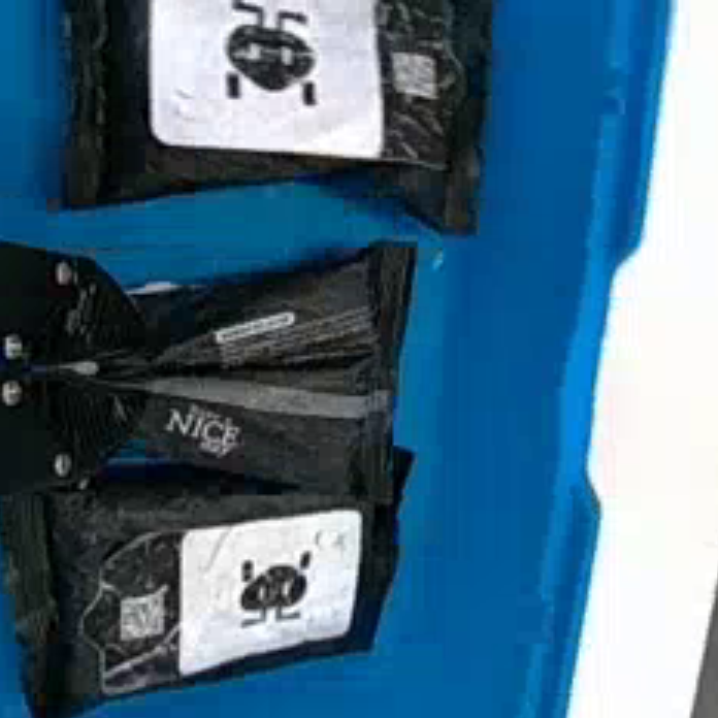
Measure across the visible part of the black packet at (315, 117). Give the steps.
Actual span ≈ 12.8 cm
Opposite edges: (72, 117), (481, 117)
Apparent span = 481 − 72 = 409 px
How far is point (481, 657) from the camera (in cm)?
26.8
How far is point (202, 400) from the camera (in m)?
0.200
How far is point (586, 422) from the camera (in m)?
0.232
